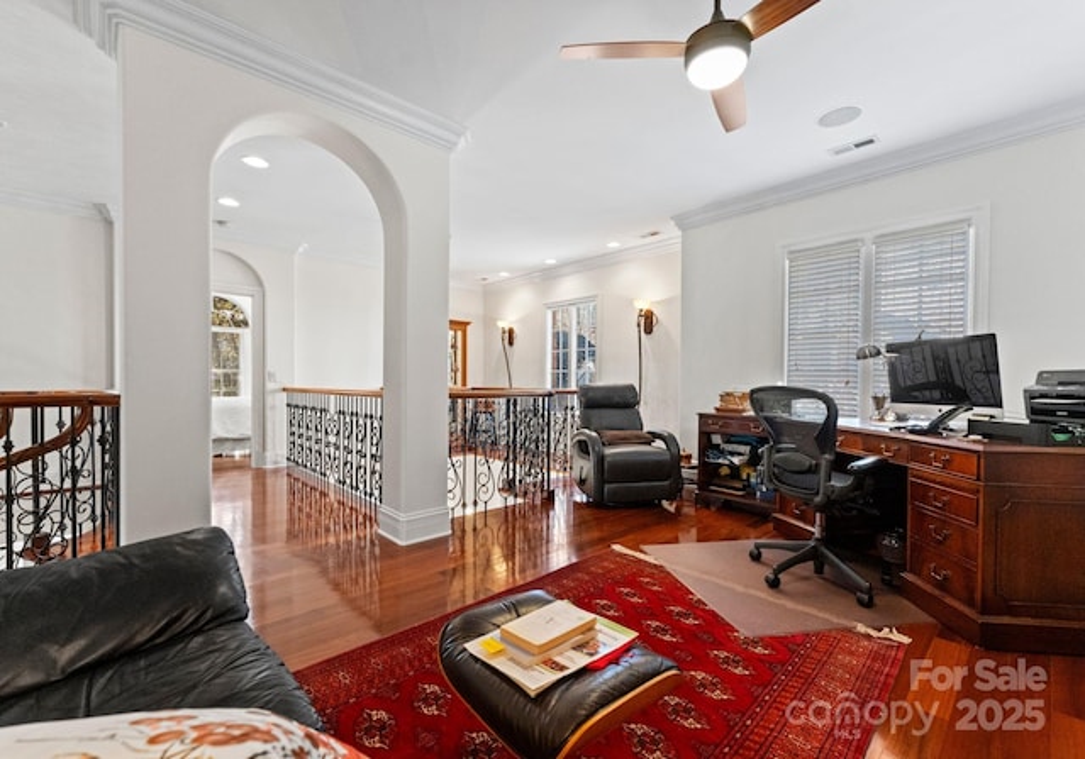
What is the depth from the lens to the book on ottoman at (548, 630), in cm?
139.4
